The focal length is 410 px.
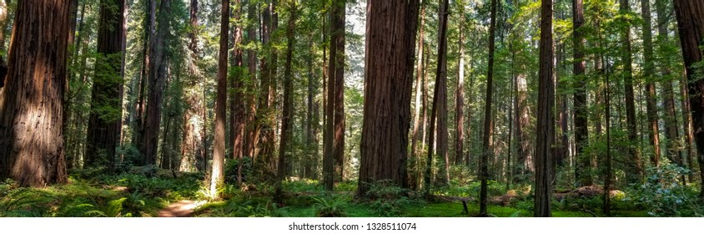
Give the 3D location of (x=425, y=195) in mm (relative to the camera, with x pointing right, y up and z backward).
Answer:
(1681, -1795, -9297)

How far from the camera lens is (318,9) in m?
11.1

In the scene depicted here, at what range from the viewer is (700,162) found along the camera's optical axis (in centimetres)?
802

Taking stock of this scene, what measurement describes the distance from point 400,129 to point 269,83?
482 cm

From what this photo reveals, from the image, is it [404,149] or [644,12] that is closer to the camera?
[404,149]

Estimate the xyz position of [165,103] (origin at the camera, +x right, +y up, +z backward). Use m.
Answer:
(-12.05, 0.89, -26.39)

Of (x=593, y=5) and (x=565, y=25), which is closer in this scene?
(x=593, y=5)

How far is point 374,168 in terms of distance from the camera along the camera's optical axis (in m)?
8.48

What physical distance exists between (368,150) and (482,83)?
87.3 ft

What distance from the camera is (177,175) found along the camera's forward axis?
1499cm

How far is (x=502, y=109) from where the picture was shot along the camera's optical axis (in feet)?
145

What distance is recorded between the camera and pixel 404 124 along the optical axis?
28.9 feet

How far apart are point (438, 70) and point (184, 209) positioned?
648 centimetres

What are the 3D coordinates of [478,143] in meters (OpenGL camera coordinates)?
(8.65, -1.80, -27.95)

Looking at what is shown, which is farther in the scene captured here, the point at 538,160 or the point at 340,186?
the point at 340,186

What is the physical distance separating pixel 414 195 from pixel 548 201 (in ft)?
11.6

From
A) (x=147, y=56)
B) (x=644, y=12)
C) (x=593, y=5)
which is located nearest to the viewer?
(x=593, y=5)

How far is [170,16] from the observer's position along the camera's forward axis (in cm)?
2209

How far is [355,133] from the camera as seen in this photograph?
128 ft

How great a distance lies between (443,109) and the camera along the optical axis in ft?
67.6

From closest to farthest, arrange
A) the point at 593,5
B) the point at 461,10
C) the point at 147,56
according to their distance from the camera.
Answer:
the point at 593,5 → the point at 461,10 → the point at 147,56

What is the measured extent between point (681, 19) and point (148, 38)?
21.5 meters

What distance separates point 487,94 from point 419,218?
252 cm
